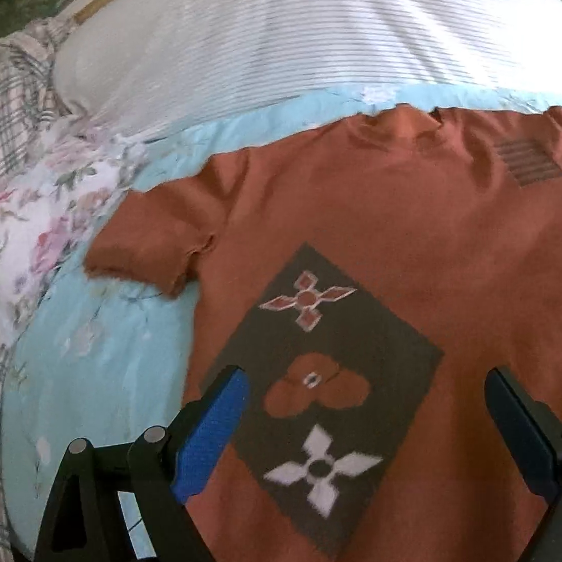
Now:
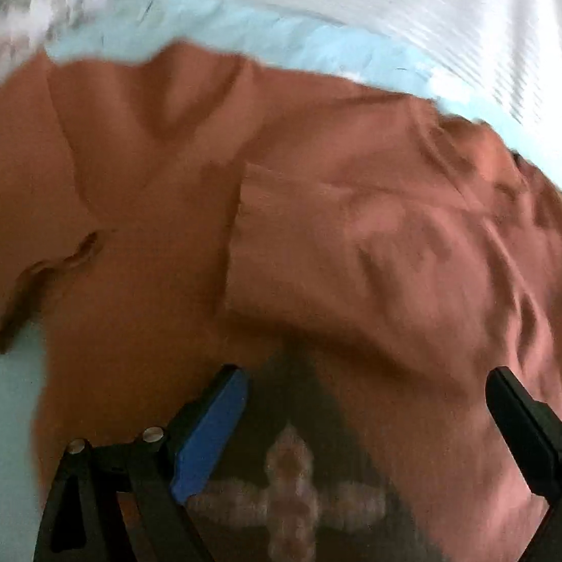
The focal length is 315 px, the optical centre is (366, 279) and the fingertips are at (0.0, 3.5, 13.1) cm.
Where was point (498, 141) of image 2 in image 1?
[411, 110]
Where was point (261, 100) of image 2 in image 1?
[265, 163]
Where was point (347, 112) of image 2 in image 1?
[313, 146]
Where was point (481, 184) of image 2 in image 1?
[405, 141]
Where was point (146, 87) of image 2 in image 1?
[206, 182]
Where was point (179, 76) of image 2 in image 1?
[221, 171]
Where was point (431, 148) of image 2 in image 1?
[363, 139]
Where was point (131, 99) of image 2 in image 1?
[201, 189]
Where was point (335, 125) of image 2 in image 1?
[308, 156]
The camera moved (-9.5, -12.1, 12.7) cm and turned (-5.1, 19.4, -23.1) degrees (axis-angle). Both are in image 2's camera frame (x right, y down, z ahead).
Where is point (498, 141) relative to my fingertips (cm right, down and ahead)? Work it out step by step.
Same point in image 1: (411, 110)
Lens distortion: significant, but it mostly cancels in the depth
Without the rotation = (411, 110) rotated by (5.1, -19.4, 23.1) degrees = (376, 89)
Parallax in x = 376 - 498 = -122 px
Pixels from centre = 376 - 366 = 10 px
Depth = (focal length * move right - pixels from centre * move ahead) / parallax = (315 * (-9.5) - 10 * 12.7) / (-122) = (-2992.5 - 127) / (-122) = -3119.5 / (-122) = 25.6 cm
Right of the camera ~ 12.4 cm
Down from the camera ~ -13.0 cm
Offset = (right, down, depth) - fingertips = (12.4, -13.0, 25.6) - (0.0, 3.5, 13.1) = (12.4, -16.5, 12.5) cm
Between the fingers? no
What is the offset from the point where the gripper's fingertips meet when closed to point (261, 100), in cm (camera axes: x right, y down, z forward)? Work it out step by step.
Same point in image 1: (265, 163)
Lens distortion: too large to triangulate
Depth by eye ~ 17.0 cm
Right of the camera ~ -6.7 cm
Down from the camera ~ -11.5 cm
Offset = (right, down, depth) - fingertips = (-6.7, -11.5, 17.0) - (0.0, 3.5, 13.1) = (-6.7, -15.0, 3.9) cm
Between the fingers? no
